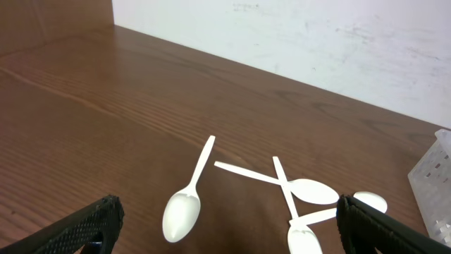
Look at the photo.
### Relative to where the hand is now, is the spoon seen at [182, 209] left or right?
left

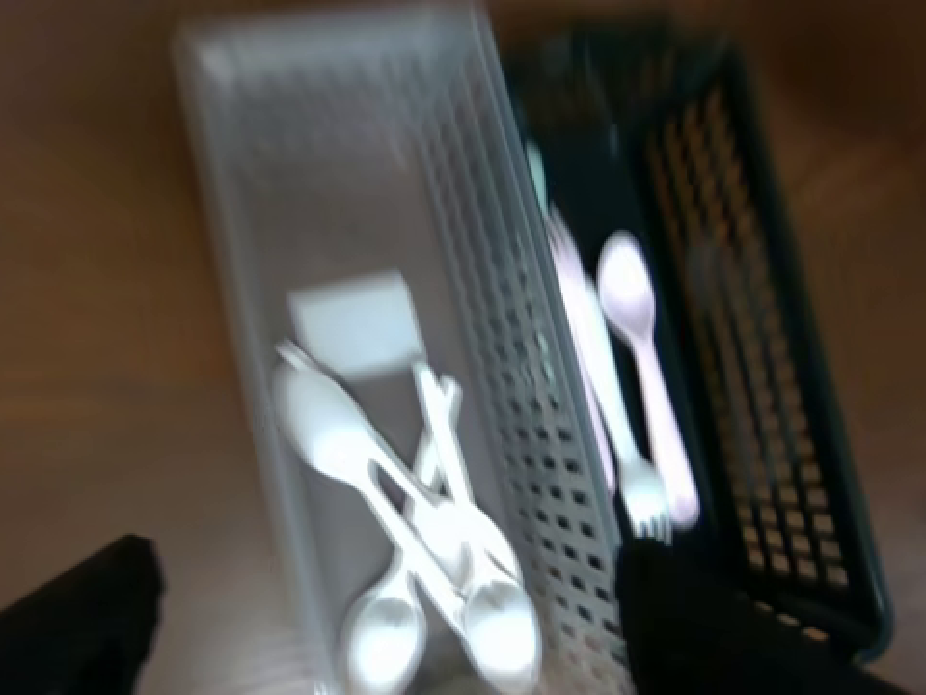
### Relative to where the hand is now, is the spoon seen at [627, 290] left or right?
right

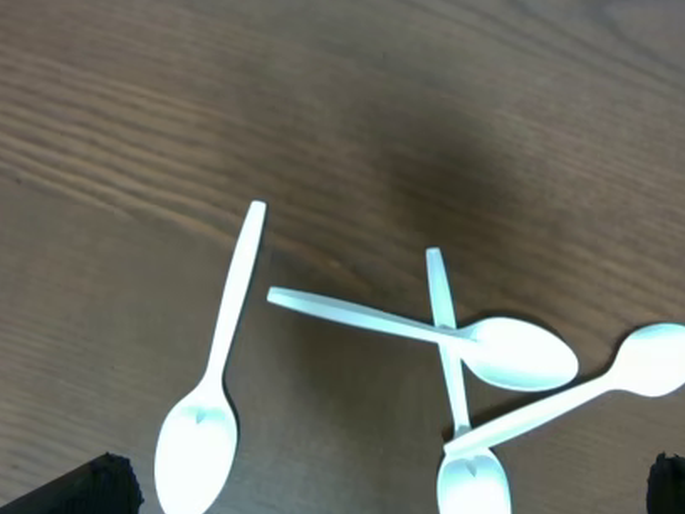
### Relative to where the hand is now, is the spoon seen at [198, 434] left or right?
left

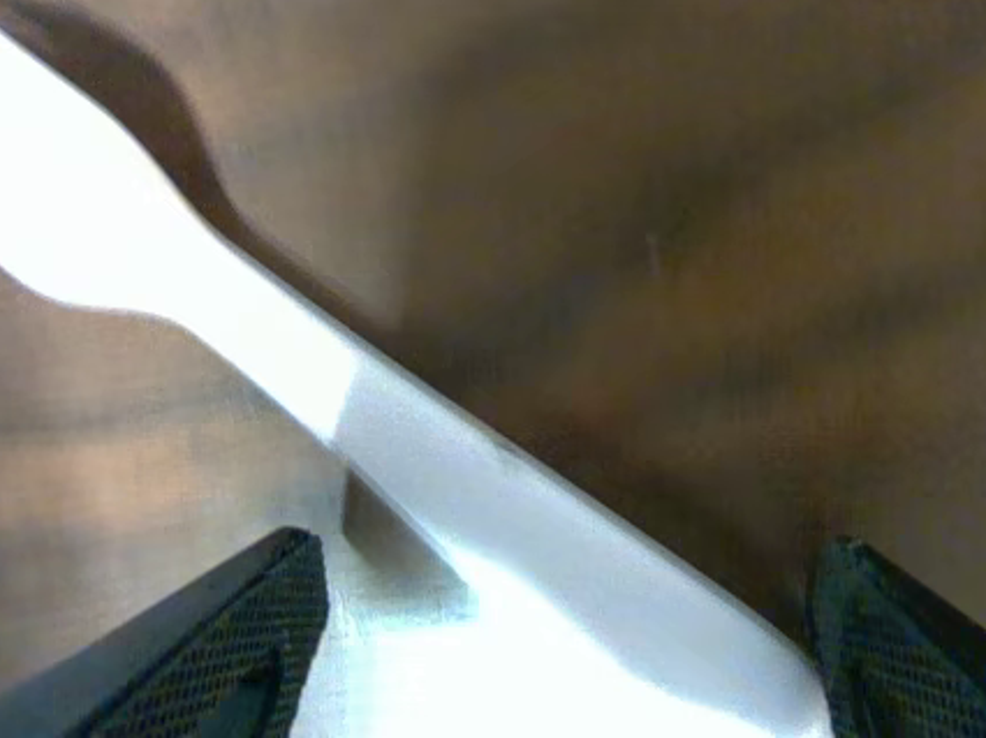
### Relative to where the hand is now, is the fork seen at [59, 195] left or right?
left

